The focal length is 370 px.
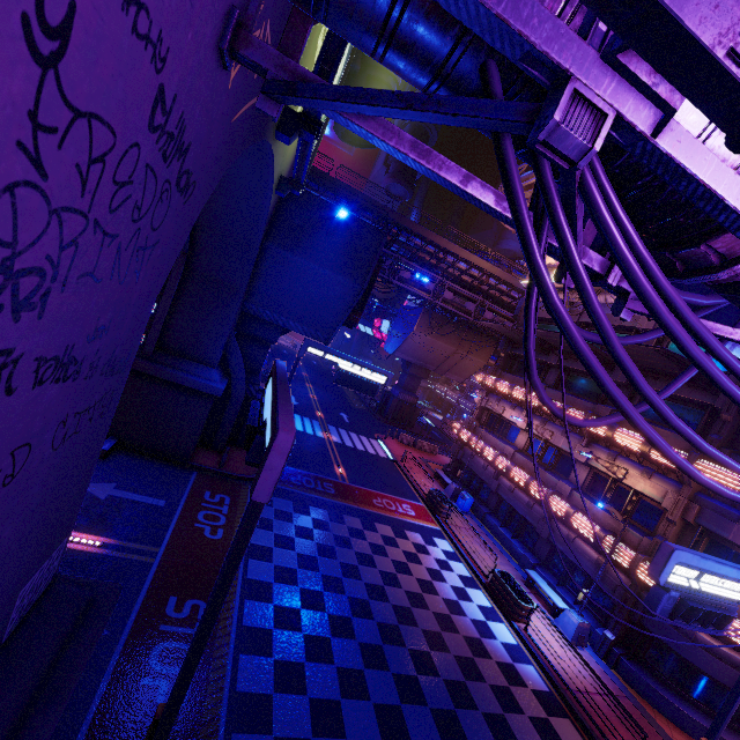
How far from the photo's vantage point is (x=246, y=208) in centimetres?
1357

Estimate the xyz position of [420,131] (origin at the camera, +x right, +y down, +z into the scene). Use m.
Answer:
(8.71, -41.34, 64.06)

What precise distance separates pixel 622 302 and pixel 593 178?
2.88 metres

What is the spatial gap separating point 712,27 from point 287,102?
3.07 m

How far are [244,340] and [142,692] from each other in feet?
50.9

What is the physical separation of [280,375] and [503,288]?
3369 cm

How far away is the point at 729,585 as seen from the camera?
854cm

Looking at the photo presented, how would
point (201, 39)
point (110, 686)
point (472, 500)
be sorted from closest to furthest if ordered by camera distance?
point (201, 39) < point (110, 686) < point (472, 500)

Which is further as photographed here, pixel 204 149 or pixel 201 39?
pixel 204 149

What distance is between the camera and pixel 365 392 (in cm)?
2047

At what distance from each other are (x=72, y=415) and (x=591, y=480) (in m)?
22.7

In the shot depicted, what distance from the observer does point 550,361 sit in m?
24.5

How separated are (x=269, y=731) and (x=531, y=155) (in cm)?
1174

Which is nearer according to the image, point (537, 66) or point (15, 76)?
point (15, 76)

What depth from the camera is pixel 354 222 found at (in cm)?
1706

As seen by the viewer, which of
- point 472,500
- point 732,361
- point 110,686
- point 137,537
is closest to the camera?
point 732,361

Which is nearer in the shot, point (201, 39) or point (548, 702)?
point (201, 39)

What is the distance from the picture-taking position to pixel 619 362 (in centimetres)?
366

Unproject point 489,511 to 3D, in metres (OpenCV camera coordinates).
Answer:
(8.15, 9.65, 25.20)

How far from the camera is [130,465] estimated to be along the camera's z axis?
50.9 feet

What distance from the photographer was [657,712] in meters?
13.9

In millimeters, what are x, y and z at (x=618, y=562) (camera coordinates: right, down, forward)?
(11154, 8658, 16641)

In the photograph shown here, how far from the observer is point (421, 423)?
171 ft
